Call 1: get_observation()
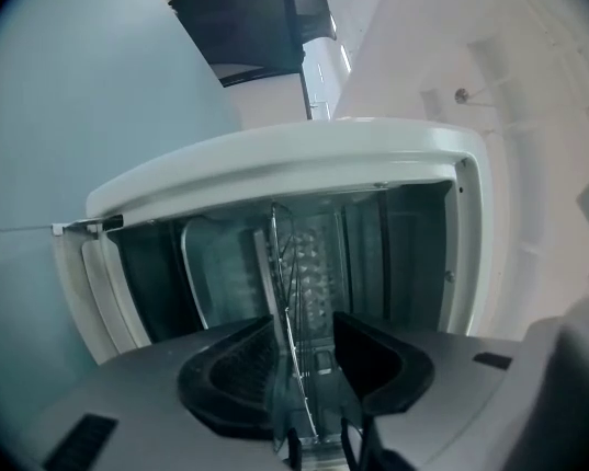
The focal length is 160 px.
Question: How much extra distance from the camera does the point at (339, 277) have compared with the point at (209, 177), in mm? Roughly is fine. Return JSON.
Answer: {"answer_mm": 260}

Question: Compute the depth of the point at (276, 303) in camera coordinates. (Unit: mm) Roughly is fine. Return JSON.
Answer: {"answer_mm": 313}

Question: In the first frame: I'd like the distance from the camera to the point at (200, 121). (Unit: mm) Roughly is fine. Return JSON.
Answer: {"answer_mm": 247}

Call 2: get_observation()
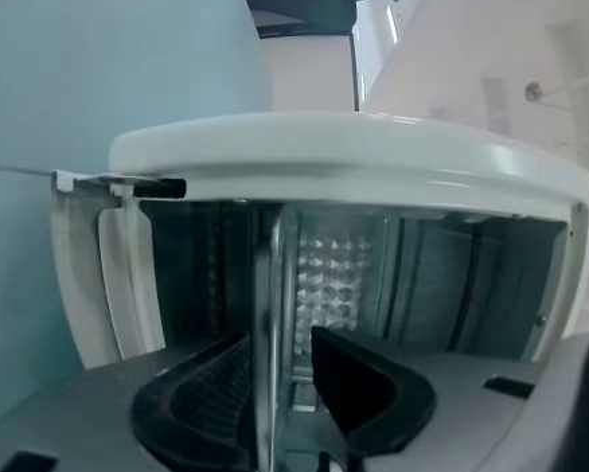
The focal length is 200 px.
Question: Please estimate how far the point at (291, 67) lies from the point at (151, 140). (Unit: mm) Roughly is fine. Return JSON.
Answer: {"answer_mm": 608}

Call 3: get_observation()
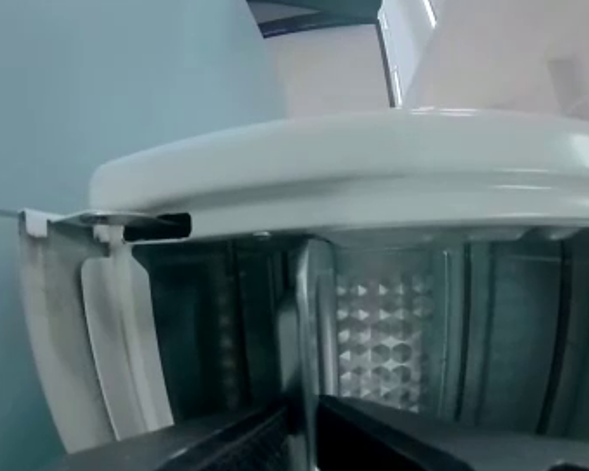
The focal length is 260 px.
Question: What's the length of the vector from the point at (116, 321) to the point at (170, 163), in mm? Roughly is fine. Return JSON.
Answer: {"answer_mm": 53}

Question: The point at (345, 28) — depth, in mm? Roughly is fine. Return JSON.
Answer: {"answer_mm": 544}

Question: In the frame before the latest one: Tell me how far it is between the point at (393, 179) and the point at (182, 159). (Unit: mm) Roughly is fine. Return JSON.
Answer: {"answer_mm": 70}

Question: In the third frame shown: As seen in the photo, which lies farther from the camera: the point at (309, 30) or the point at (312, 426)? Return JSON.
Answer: {"answer": "point at (309, 30)"}

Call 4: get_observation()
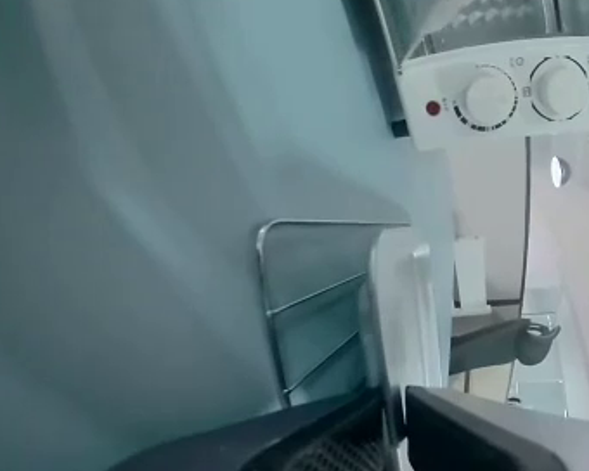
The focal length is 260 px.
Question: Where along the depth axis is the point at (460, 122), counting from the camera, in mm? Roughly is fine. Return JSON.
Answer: {"answer_mm": 180}

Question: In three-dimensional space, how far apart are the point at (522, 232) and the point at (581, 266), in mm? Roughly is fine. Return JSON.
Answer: {"answer_mm": 3688}

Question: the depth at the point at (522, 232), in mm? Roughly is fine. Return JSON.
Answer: {"answer_mm": 639}

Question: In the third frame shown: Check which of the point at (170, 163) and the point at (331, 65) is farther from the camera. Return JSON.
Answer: {"answer": "point at (331, 65)"}

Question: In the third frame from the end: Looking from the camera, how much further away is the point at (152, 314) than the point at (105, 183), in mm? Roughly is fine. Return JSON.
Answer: {"answer_mm": 25}

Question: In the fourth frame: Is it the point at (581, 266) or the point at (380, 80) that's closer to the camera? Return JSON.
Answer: {"answer": "point at (380, 80)"}

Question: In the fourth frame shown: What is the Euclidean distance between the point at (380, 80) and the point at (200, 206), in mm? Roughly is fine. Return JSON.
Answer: {"answer_mm": 229}

